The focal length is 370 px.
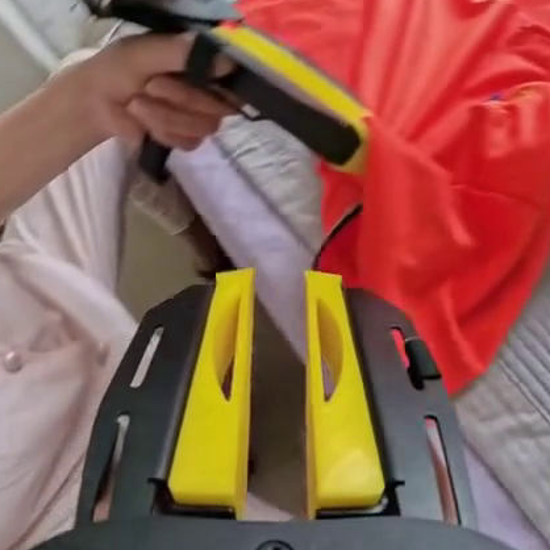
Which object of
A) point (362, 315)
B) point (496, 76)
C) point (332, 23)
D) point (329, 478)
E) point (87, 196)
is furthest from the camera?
point (87, 196)

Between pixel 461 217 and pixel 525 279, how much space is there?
0.062 metres

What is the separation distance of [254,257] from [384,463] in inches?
10.51

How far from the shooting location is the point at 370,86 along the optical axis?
12.93 inches

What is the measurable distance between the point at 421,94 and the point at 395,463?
0.344 metres

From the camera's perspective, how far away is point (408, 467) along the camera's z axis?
0.062 m

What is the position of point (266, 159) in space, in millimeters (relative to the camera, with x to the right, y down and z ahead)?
(-9, -113, 355)

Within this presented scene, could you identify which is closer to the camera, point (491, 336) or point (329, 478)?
point (329, 478)

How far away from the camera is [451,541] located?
4.4 centimetres

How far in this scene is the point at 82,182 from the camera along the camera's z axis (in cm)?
49.5

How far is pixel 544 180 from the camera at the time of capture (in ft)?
0.697

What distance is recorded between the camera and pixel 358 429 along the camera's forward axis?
0.070 metres

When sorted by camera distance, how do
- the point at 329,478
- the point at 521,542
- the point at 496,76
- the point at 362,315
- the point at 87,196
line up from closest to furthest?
the point at 329,478 < the point at 362,315 < the point at 521,542 < the point at 496,76 < the point at 87,196

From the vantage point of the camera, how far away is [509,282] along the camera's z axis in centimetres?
21.9

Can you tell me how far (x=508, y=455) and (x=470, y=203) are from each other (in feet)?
0.561

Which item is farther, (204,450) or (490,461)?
(490,461)

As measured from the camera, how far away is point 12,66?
1.010m

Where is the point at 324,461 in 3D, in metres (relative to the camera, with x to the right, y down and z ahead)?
(0.009, 0.035, 0.065)

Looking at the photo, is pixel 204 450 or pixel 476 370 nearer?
pixel 204 450

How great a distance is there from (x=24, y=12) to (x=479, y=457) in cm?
210.0

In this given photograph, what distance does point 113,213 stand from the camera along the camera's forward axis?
0.543 meters

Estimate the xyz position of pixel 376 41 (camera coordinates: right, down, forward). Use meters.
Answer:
(0.110, -0.254, 0.348)

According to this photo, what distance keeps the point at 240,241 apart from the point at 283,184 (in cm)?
6.6
